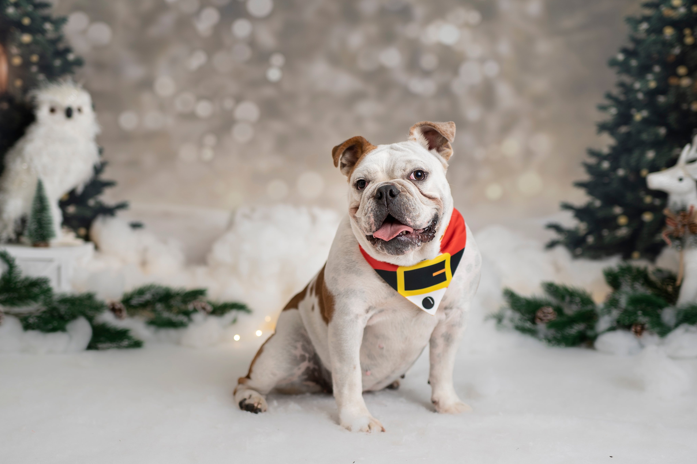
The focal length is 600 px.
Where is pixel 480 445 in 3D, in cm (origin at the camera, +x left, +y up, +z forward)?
(-39, -63, 178)

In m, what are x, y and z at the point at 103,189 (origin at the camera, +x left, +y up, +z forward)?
(1.55, 0.27, 3.88)

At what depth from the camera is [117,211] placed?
3.94m

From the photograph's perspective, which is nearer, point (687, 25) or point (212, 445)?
point (212, 445)

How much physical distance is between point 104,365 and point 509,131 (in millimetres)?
2885

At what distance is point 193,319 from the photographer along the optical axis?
328 centimetres

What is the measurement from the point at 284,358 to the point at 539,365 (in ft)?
4.07

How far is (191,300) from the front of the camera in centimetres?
336

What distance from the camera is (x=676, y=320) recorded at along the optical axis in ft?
9.18

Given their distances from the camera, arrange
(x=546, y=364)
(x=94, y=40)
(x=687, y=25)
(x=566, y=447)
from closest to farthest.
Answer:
1. (x=566, y=447)
2. (x=546, y=364)
3. (x=687, y=25)
4. (x=94, y=40)

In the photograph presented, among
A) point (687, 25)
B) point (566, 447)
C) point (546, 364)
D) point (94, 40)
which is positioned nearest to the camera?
point (566, 447)

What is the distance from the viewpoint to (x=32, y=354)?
2.90m

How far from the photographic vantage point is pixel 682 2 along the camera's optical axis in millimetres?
3311

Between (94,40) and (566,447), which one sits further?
(94,40)

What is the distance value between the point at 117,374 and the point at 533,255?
8.10 ft

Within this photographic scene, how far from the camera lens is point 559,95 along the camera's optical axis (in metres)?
4.04

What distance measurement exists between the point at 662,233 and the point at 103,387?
2.70 m

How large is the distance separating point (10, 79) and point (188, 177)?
1.16m

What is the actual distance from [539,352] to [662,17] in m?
2.07

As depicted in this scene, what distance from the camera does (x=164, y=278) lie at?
12.3 ft

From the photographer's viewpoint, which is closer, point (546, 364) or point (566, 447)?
point (566, 447)

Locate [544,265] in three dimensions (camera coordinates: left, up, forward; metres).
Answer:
(-1.22, -0.21, 3.71)

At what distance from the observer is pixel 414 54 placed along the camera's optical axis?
4.10 m
